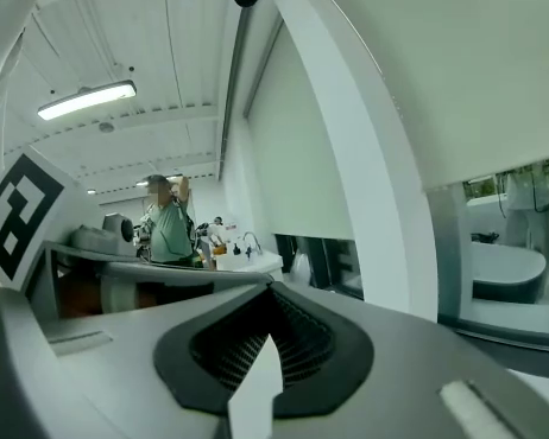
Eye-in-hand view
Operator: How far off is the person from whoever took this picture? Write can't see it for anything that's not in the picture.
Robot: 149cm
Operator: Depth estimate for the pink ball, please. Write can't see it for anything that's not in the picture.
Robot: can't see it
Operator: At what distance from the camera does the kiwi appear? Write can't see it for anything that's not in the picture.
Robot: can't see it
